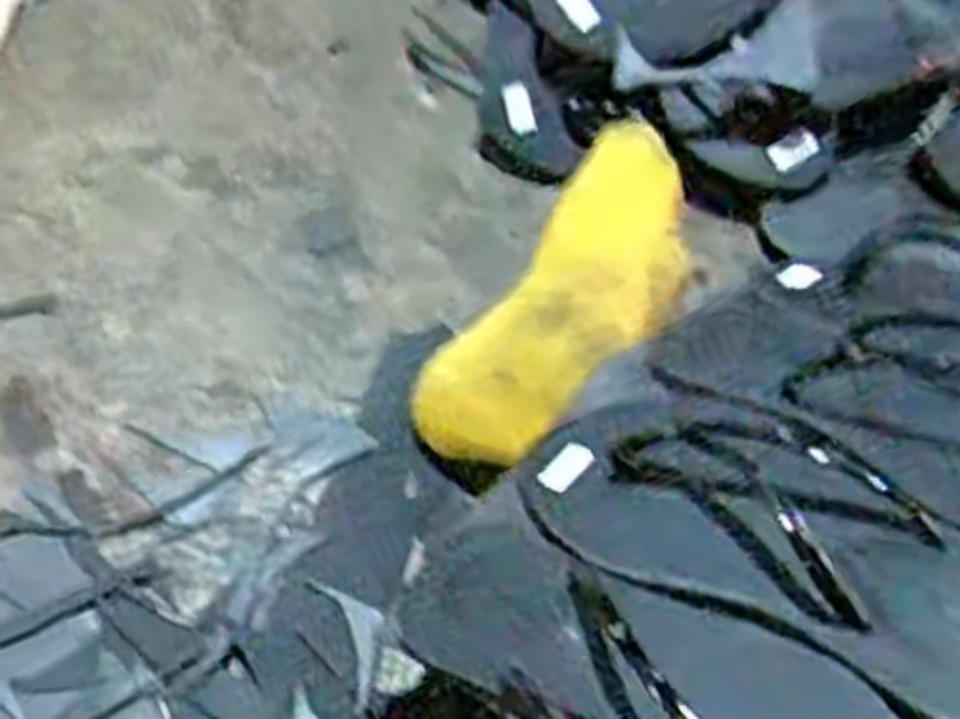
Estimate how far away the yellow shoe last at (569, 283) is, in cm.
71.3
